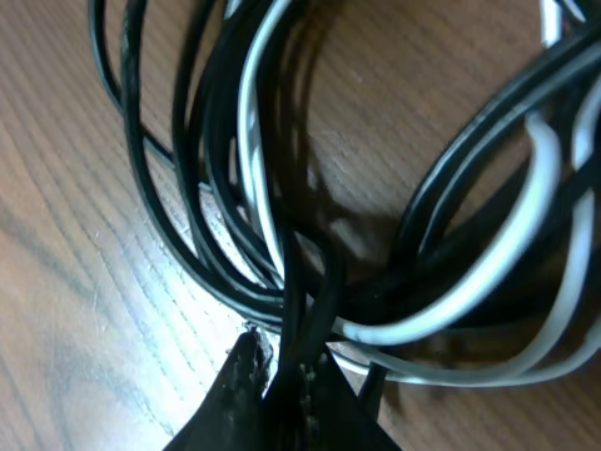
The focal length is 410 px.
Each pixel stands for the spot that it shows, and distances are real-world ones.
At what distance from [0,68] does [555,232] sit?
0.22 metres

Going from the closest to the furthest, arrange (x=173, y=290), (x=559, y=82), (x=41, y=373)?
1. (x=559, y=82)
2. (x=173, y=290)
3. (x=41, y=373)

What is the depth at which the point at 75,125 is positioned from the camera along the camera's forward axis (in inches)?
6.18

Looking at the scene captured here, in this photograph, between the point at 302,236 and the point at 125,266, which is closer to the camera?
the point at 302,236

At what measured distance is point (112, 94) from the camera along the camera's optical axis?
14.5 cm

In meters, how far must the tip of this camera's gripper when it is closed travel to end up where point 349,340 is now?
0.02

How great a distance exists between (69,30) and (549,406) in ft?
0.68

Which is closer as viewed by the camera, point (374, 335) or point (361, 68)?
point (374, 335)

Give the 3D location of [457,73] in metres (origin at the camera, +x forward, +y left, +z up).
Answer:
(0.113, -0.042, 0.041)

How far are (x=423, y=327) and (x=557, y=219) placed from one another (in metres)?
0.04

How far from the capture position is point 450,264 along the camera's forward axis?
10.9 centimetres

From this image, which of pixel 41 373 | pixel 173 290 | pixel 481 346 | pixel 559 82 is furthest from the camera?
pixel 41 373

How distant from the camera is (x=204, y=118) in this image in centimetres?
12.2

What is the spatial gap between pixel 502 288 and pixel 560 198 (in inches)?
1.05

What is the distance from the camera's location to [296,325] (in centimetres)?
9.2

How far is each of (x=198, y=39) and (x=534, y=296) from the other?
4.97 inches

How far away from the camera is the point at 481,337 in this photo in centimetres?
11.4

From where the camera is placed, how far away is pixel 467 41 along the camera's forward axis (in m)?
0.11

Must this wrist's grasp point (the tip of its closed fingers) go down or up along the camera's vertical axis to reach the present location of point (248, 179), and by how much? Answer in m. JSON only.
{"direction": "up", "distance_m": 0.048}

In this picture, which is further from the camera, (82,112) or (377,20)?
(82,112)

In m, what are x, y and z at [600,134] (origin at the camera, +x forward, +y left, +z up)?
(0.095, -0.066, 0.020)

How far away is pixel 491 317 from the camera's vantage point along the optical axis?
108 mm

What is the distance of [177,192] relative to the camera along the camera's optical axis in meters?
0.14

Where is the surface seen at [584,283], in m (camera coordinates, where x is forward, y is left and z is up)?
(0.099, -0.065, -0.013)

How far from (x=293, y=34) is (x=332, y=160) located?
0.136ft

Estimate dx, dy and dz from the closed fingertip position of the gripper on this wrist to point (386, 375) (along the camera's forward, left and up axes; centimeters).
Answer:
(2.4, -3.2, -0.9)

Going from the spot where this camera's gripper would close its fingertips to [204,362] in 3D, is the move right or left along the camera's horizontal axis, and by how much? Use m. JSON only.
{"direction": "left", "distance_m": 0.028}
